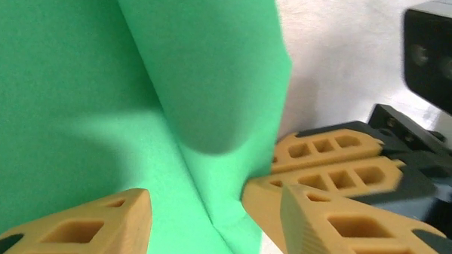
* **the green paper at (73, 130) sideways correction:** Left 4 centimeters
